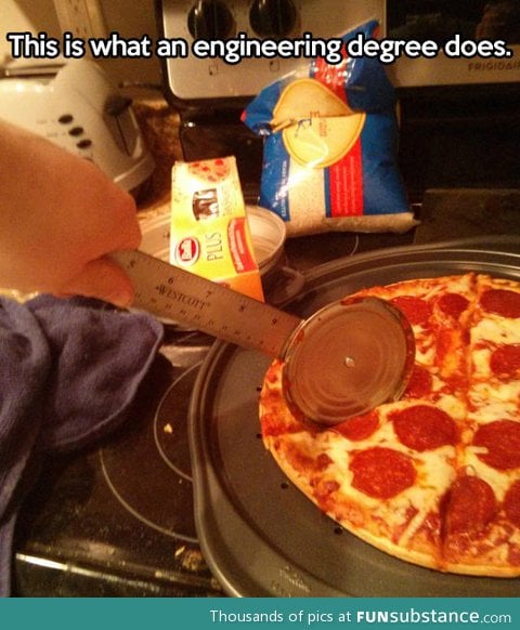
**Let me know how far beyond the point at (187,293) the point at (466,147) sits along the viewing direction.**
Approx. 11.0 inches.

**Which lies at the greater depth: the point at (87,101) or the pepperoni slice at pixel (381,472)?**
The point at (87,101).

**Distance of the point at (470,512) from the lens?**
Approx. 20.7 inches.

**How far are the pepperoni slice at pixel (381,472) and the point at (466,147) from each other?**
Approx. 14.7 inches.

